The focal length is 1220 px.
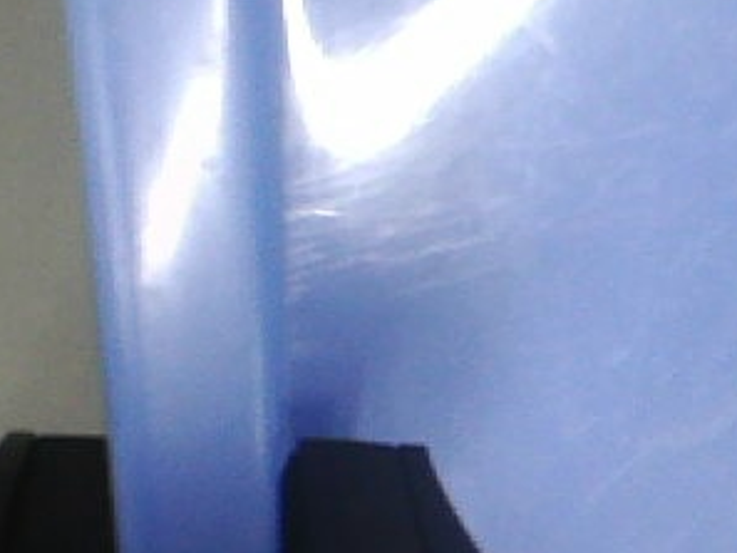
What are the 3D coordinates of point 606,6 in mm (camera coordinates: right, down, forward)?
(27, -31, 146)

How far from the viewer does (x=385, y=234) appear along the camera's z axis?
154 millimetres

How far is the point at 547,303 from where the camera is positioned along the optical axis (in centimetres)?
15.6

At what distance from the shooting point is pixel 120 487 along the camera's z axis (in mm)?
93

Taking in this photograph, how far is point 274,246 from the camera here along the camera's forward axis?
148 millimetres

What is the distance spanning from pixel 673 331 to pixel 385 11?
0.053 meters

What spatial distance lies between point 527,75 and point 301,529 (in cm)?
7.0

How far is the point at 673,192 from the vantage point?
0.506 ft

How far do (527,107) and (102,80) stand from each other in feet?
0.225

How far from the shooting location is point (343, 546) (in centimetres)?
9.5

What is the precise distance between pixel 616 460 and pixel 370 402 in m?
0.031

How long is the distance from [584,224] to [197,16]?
0.074m

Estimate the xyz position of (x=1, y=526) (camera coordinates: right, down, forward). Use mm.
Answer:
(-28, 19, 91)

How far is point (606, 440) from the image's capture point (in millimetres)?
161

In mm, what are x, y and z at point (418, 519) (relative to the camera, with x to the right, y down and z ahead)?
(4, 19, 101)

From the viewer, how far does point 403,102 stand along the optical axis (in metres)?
0.148

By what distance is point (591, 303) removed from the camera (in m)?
0.156

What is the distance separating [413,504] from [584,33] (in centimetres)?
6.7
